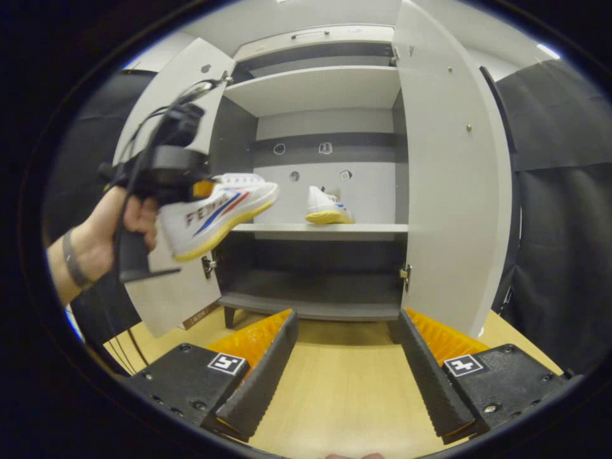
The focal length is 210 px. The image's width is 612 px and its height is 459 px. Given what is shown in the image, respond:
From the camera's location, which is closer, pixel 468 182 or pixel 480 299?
pixel 480 299

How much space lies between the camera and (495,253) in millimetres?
108

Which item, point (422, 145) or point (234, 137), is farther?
point (234, 137)

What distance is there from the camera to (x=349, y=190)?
644mm

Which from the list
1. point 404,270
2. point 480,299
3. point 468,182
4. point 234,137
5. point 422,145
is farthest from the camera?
point 234,137

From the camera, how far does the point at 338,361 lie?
1.211 feet

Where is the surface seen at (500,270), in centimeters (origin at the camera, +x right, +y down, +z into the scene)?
(15.7, 3.9, 10.7)

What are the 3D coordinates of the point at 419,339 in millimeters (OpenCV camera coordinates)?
(62, 73, 88)

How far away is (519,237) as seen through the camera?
0.613m

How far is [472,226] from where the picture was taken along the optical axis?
0.471ft

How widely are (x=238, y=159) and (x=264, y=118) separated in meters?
0.250

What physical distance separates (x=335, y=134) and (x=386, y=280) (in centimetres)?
56.6

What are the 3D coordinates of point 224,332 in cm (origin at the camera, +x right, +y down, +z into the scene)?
(-24.8, 32.2, 48.1)

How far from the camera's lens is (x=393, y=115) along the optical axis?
0.533 m

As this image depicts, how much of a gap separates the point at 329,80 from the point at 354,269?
0.671 metres

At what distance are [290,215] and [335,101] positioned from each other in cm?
48.0

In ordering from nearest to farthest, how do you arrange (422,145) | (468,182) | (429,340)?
(429,340) < (468,182) < (422,145)

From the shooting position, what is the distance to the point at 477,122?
0.107 metres

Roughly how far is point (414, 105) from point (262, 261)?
2.274 feet

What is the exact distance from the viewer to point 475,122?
0.362 ft

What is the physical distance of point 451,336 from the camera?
8.1 centimetres

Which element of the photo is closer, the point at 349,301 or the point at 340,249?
the point at 349,301

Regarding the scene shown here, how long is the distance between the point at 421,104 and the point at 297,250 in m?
0.590
